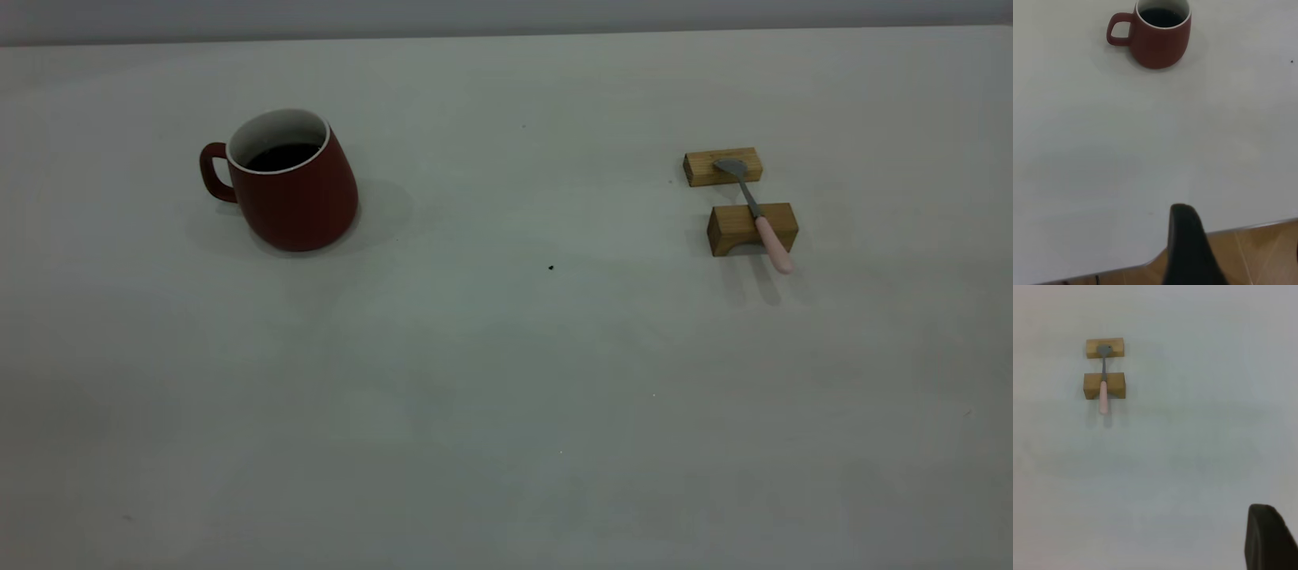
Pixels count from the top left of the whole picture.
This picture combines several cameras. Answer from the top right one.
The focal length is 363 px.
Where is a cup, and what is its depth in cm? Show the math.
Location: (1159, 36)
Opposite edges: (1106, 34), (1189, 34)
Apparent span = 1189 - 1106 = 83 px
Real span ≈ 12.4 cm
Depth = focal length × real span / apparent span = 363 × 12.4 / 83 = 54.2 cm
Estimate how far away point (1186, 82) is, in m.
0.558
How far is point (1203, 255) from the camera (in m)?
0.093
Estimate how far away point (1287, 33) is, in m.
0.600
